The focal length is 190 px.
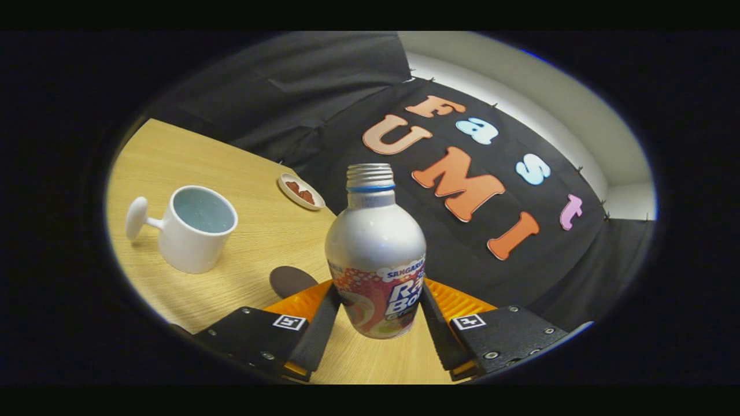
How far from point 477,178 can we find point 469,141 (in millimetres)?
241

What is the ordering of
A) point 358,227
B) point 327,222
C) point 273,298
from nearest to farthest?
point 358,227 → point 273,298 → point 327,222

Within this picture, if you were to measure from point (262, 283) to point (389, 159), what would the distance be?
0.911 meters

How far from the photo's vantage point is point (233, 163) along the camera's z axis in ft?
1.332

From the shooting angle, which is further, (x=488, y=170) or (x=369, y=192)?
(x=488, y=170)

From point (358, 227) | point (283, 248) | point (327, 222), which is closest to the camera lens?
point (358, 227)

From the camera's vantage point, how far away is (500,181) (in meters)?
0.809

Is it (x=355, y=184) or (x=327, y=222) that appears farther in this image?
(x=327, y=222)

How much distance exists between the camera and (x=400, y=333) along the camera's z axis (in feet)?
0.420

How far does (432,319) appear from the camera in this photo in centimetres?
9.4

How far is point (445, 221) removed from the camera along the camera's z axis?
2.949ft

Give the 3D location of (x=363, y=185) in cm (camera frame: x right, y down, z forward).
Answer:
(-0.6, -1.9, 10.2)

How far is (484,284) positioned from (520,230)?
0.375 meters

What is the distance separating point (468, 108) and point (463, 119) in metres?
0.118

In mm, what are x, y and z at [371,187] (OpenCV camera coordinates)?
(-2, -18, 102)

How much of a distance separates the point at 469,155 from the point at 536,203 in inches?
19.10

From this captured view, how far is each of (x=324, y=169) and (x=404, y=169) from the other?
45.2cm

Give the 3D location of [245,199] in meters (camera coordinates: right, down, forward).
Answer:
(-0.296, -0.042, 0.358)

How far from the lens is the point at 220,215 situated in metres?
0.180

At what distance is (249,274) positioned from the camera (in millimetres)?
227

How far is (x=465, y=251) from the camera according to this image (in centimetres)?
86.5

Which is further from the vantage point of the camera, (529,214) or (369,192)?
(529,214)

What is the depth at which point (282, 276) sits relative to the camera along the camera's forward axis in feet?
0.926
